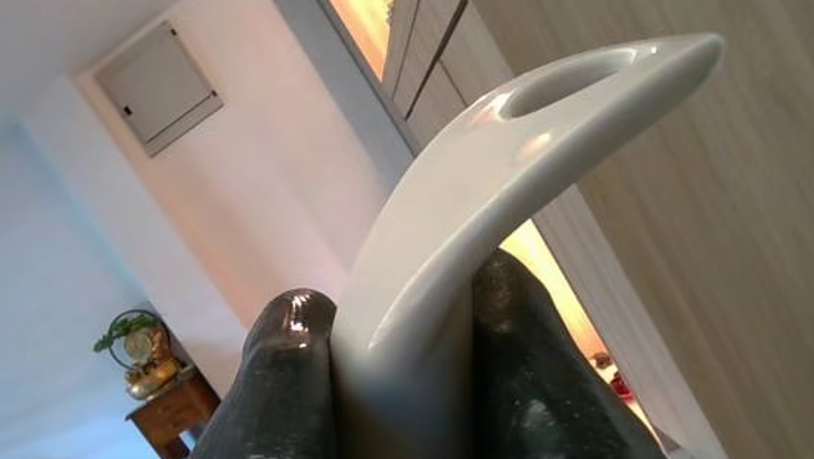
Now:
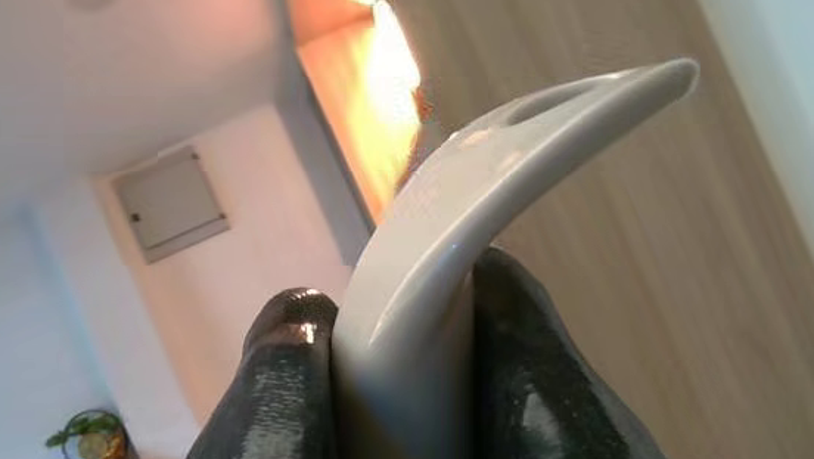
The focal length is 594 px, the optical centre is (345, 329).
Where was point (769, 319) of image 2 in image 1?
[797, 70]
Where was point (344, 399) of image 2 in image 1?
on the gripper
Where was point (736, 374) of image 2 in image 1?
[762, 136]
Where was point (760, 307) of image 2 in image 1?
[787, 59]
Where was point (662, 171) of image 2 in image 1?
out of view
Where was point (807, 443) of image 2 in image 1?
out of view
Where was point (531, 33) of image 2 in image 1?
out of view
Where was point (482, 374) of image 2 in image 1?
on the gripper
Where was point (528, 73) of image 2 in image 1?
out of view
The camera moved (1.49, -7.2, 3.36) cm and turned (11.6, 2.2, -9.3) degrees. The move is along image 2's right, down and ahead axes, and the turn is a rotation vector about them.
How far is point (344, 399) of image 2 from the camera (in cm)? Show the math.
Same point in image 1: it moves with the camera, so can't triangulate
Depth ≈ 7.2 cm
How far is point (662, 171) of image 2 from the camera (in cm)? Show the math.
Same point in image 1: out of view, so can't triangulate
Depth ≈ 90.9 cm
